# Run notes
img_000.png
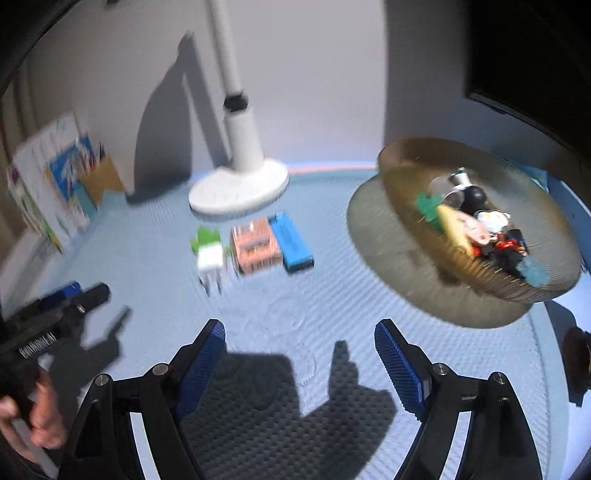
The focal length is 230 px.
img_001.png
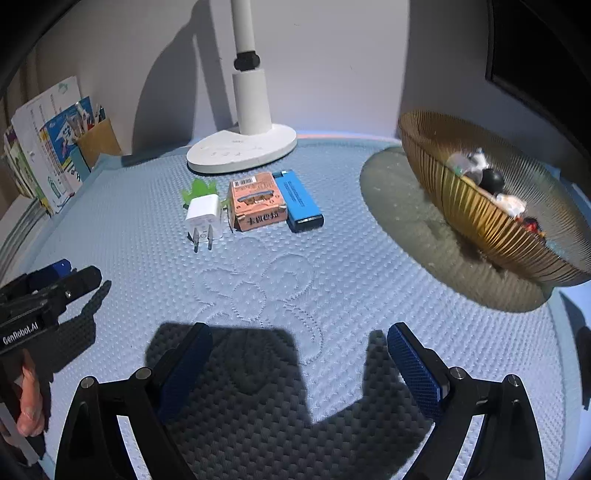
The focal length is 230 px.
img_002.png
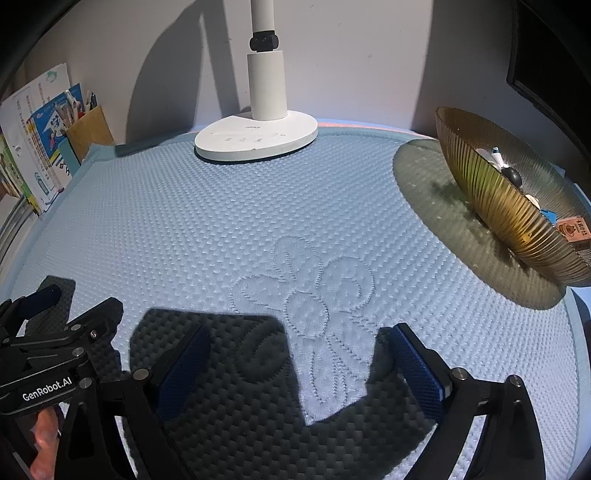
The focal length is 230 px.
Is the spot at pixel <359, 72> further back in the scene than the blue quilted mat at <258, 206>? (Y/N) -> Y
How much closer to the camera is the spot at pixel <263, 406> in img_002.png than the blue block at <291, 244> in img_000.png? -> 13.2 centimeters
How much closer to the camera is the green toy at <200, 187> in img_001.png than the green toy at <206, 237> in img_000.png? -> 3.9 centimeters
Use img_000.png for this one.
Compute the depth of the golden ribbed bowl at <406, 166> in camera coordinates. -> 26.6 centimeters
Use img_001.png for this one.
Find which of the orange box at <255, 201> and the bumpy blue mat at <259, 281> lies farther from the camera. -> the orange box
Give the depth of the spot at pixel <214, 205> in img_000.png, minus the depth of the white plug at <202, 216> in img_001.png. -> 12.5 centimeters
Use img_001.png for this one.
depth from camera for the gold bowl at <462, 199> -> 11.2 centimeters
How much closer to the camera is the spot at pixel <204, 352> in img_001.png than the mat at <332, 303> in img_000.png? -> 9.3 centimeters
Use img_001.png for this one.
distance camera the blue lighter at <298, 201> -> 18.6 centimeters
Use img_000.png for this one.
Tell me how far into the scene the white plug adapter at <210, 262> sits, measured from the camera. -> 20.4 centimeters
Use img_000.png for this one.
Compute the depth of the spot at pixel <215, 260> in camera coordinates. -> 20.6 centimeters
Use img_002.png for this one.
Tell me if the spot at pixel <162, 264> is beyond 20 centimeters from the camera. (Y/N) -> N
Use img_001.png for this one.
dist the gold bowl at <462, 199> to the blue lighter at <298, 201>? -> 12.7 centimeters
